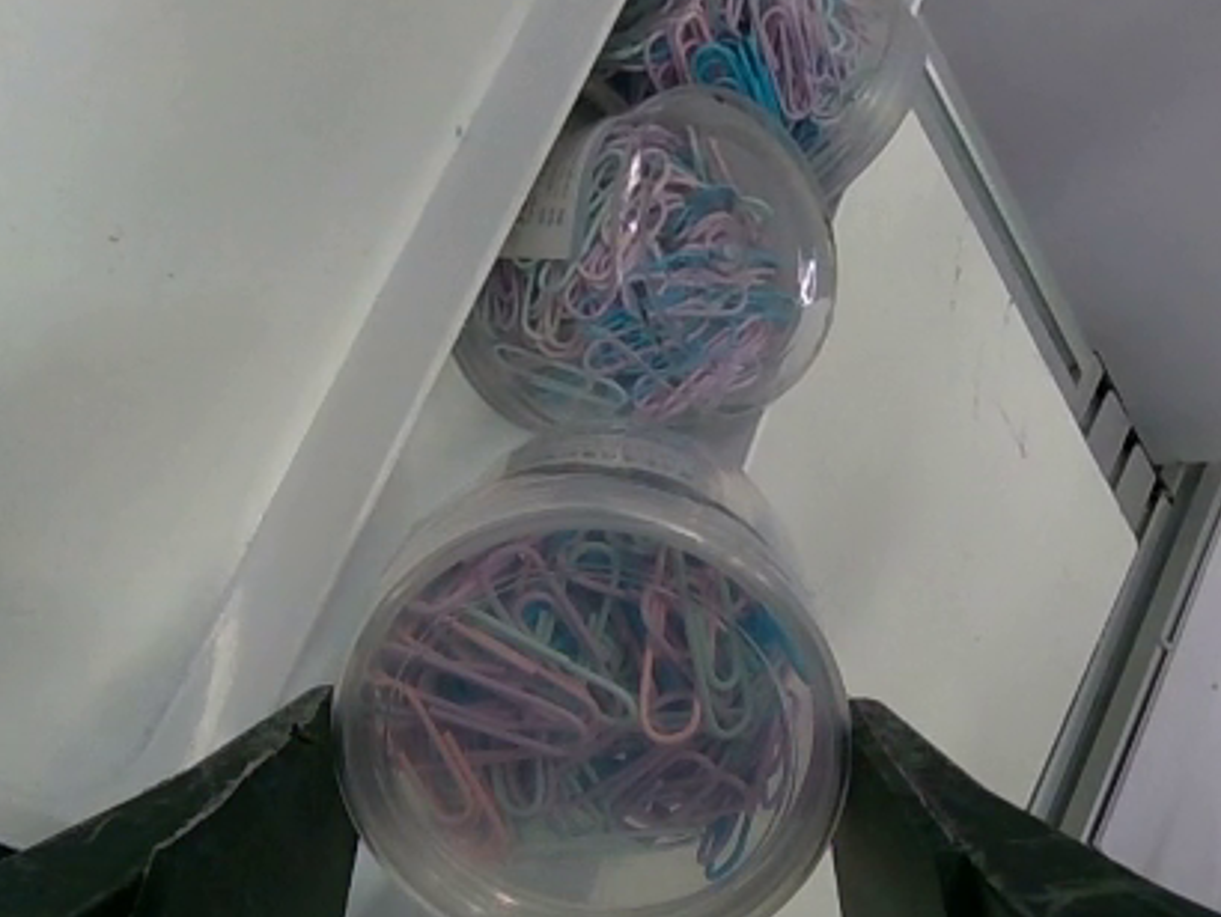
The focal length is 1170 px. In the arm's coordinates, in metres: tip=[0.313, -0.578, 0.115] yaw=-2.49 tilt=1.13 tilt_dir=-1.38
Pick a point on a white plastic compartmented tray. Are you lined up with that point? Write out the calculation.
White plastic compartmented tray: pixel (120, 177)
Going straight down, the gripper lands at: (596, 720)
Gap right in the picture ≈ -0.034 m
Gap up in the picture ≈ 0.085 m
Picture right, in the arm's axes = (cos(yaw), sin(yaw)) = (cos(-2.49), sin(-2.49)) = (-0.795, -0.606)
Picture up, in the arm's axes = (-sin(yaw), cos(yaw)) = (0.606, -0.795)
Move = gap right · picture right + gap up · picture up = -0.034 · (-0.795, -0.606) + 0.085 · (0.606, -0.795) = (0.079, -0.047) m
Goal = tip + move = (0.313, -0.578) + (0.079, -0.047) = (0.392, -0.625) m
Distance to move = √(0.079² + (-0.047)²) = 0.092 m
Lined up (within 0.02 m)? 0.092 ≥ 0.02, so no
